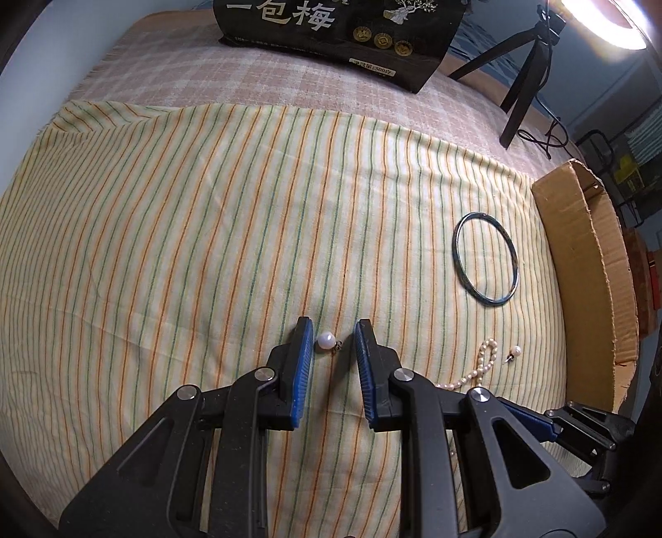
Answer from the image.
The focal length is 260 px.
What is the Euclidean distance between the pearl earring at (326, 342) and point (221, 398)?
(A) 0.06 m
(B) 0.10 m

A

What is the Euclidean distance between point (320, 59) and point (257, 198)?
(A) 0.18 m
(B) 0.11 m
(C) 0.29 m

A

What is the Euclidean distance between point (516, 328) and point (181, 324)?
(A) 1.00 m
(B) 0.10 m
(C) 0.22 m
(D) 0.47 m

C

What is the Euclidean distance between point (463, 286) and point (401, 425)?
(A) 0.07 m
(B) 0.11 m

B

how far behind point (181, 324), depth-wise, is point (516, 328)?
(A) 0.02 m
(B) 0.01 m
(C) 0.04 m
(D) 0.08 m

C

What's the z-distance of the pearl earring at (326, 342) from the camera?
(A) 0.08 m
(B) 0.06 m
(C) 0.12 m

C

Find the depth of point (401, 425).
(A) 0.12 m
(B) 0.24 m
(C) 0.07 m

C

